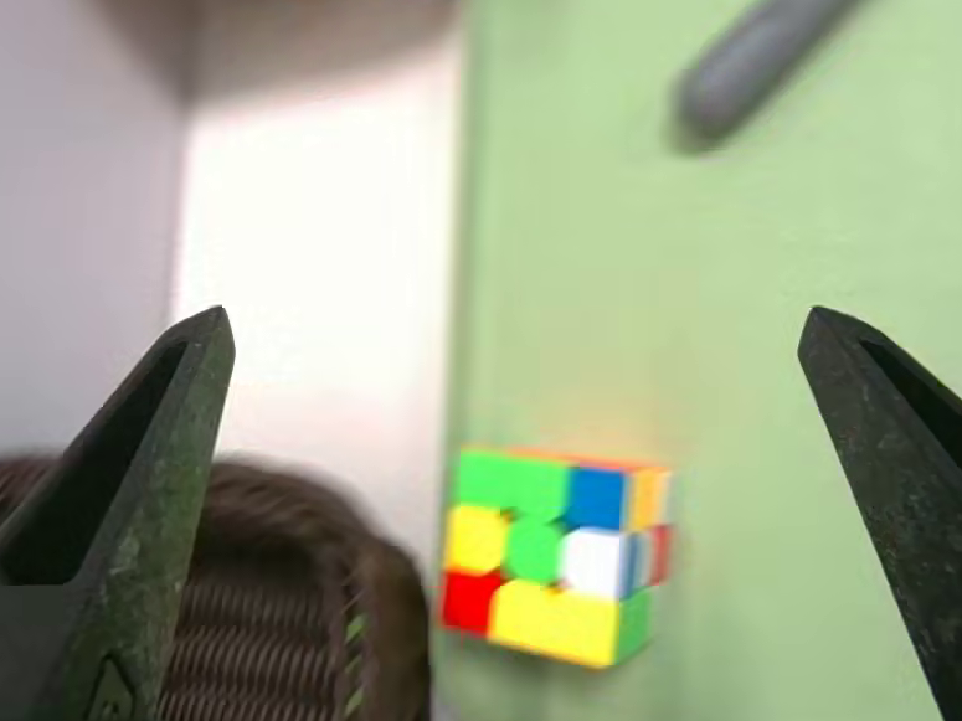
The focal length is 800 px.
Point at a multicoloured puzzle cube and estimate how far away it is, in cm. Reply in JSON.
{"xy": [556, 535], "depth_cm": 23.4}
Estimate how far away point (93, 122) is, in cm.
35.0
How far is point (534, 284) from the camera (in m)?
0.308
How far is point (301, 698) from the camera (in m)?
0.326
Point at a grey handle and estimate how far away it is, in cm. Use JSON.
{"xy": [744, 63], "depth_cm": 25.9}
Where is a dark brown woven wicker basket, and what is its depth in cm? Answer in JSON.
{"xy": [292, 700], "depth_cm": 32.8}
